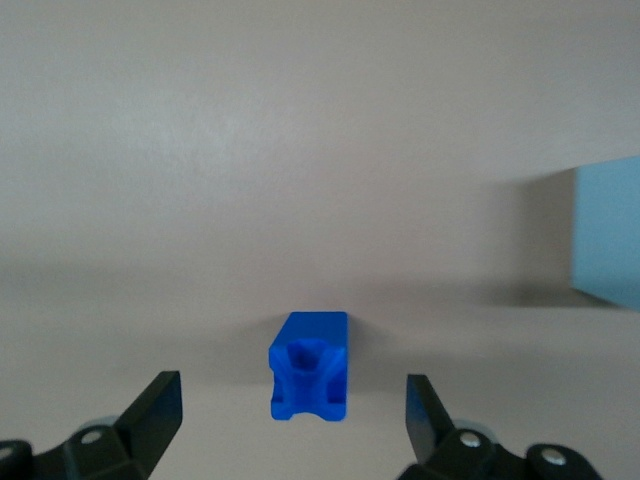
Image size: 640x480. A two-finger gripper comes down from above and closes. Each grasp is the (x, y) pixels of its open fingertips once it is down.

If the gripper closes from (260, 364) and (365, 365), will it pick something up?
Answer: Yes

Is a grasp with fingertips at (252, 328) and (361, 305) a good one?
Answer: No

